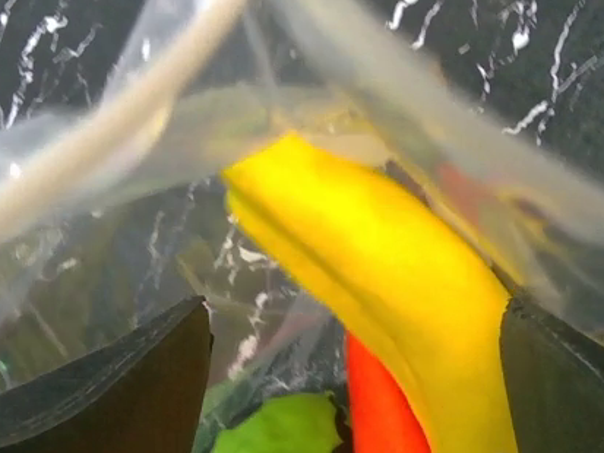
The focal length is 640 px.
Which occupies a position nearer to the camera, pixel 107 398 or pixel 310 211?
pixel 107 398

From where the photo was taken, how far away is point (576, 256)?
23.0cm

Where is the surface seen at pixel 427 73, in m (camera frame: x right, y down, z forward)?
(0.054, -0.065, 0.267)

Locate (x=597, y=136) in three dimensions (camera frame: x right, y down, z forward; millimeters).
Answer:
(110, -33, 226)

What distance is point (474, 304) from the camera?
0.513ft

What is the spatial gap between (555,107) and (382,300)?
12.3cm

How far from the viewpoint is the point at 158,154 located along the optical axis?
36.9 centimetres

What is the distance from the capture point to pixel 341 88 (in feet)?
0.968

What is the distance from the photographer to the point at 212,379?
33.7 centimetres

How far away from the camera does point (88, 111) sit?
401mm

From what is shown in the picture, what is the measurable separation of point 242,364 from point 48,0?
0.902 feet

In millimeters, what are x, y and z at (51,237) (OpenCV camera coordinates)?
(-159, 7, 423)

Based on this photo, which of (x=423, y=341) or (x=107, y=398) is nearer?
(x=107, y=398)

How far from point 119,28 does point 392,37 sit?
0.187m

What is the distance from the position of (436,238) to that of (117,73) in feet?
0.915

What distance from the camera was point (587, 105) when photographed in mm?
229

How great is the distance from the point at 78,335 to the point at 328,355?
188 mm

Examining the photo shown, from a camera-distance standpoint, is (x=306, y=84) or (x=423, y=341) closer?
(x=423, y=341)

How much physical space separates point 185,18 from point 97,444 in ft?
0.998

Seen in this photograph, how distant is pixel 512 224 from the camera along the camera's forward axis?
245 millimetres

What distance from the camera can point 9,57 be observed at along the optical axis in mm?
453

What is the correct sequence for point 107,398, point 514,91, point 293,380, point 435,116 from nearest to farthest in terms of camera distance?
point 107,398
point 514,91
point 435,116
point 293,380

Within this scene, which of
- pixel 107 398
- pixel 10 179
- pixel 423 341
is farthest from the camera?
pixel 10 179
